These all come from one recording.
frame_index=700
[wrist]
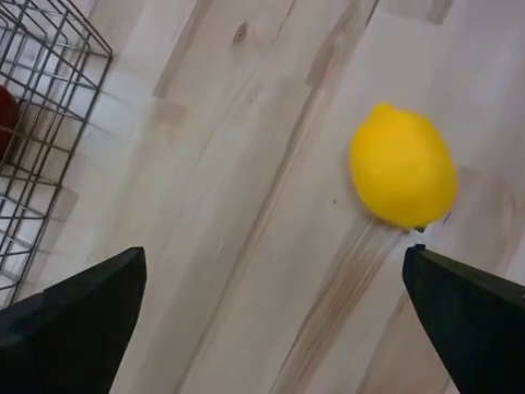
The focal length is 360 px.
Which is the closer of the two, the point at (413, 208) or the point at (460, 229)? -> The point at (413, 208)
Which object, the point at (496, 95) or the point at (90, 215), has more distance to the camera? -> The point at (90, 215)
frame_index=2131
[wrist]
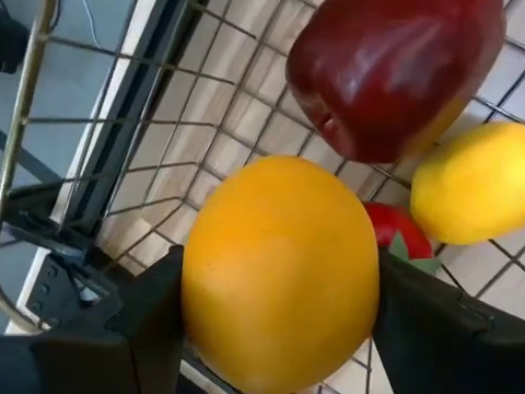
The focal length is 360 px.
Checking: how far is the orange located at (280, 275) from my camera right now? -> 77 millimeters
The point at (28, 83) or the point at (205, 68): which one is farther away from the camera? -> The point at (205, 68)
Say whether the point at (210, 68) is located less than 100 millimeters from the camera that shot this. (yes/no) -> No
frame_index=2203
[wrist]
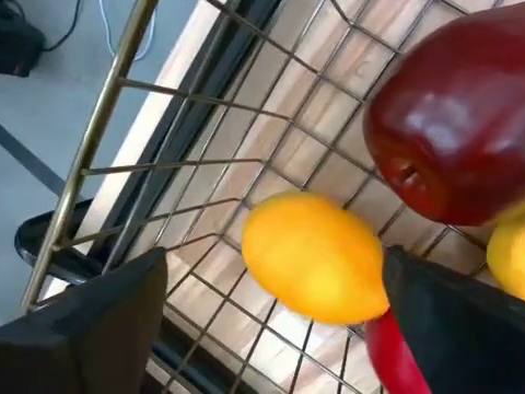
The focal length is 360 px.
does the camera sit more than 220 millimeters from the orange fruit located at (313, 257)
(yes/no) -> No
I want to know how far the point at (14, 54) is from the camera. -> 1089 millimeters
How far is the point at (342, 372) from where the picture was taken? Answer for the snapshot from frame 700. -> 214 millimeters
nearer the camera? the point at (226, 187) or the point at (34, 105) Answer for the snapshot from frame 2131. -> The point at (226, 187)
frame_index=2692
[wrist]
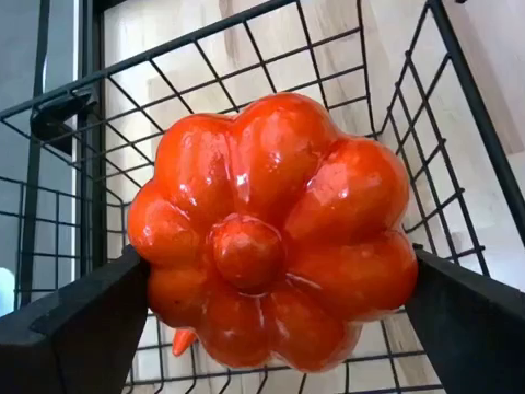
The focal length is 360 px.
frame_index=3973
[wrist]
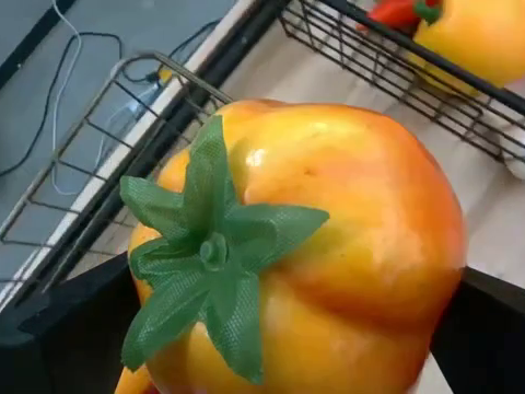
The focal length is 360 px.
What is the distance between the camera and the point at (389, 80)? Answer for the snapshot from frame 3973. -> 308 millimeters
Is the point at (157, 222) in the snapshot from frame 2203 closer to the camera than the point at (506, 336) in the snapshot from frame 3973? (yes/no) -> No
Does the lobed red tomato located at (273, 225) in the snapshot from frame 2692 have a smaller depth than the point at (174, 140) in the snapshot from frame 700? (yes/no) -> Yes
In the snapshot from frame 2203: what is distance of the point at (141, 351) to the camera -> 84 millimeters
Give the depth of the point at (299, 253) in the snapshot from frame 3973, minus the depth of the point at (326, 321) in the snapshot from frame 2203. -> -106 millimeters
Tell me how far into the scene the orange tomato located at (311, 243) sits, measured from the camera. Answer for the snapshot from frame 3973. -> 66 millimeters
